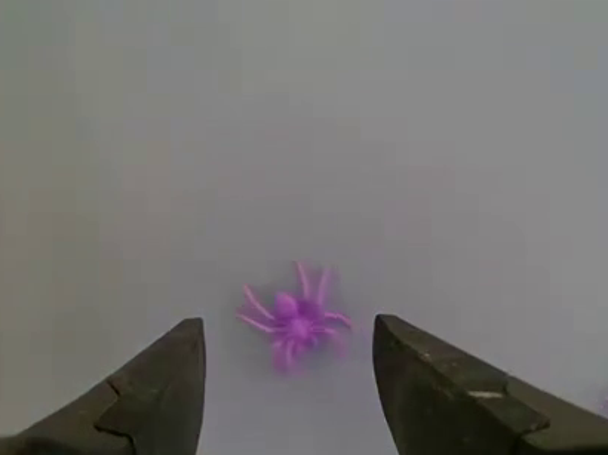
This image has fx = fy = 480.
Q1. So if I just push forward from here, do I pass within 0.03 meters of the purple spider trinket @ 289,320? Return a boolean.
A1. True

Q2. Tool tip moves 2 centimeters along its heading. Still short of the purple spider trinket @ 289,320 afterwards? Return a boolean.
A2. True

